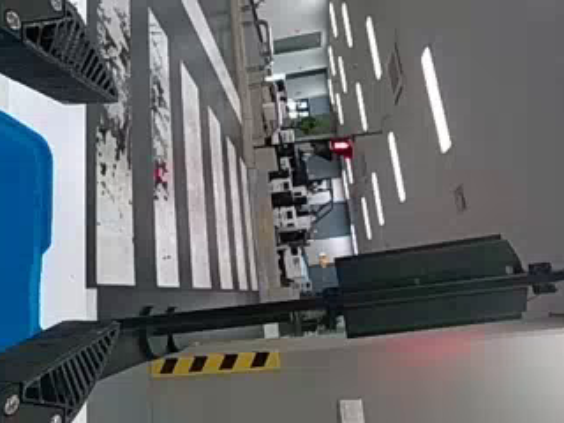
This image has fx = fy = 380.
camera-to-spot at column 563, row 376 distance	7 ft
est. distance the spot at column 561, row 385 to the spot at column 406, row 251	4 ft
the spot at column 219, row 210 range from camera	15 ft
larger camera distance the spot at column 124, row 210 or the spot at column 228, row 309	the spot at column 124, row 210
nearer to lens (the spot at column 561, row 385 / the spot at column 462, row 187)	the spot at column 561, row 385
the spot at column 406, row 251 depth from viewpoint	5 ft
